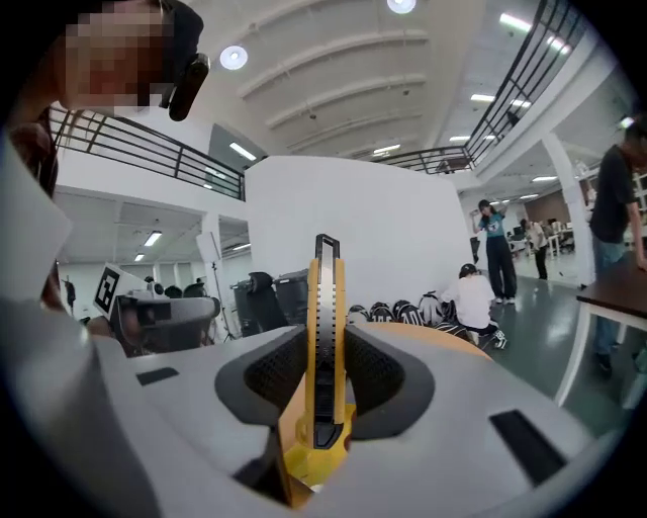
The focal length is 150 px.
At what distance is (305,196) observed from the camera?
289.0cm

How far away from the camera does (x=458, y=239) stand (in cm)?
202.8

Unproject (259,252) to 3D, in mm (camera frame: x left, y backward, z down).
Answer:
(1572, -3479, -63)

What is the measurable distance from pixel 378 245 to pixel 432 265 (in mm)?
925

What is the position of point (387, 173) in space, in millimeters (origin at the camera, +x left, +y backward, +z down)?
(-1096, -2392, -1432)

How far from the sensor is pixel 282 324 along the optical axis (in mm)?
1368

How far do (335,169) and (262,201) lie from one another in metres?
1.905

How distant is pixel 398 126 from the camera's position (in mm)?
5874

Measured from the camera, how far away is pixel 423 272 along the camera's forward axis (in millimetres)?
2159

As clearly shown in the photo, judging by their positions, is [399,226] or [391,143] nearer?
[399,226]

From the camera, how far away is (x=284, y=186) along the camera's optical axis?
3.131 meters

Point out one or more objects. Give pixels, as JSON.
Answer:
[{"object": "knife", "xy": [325, 333]}]

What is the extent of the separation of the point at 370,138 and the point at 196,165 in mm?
8042

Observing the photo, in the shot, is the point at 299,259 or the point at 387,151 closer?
the point at 299,259

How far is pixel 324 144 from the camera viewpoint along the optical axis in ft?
24.084

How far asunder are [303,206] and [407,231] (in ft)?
6.343

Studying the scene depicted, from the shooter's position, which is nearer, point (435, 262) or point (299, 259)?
point (435, 262)

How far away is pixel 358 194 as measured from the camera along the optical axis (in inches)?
99.43
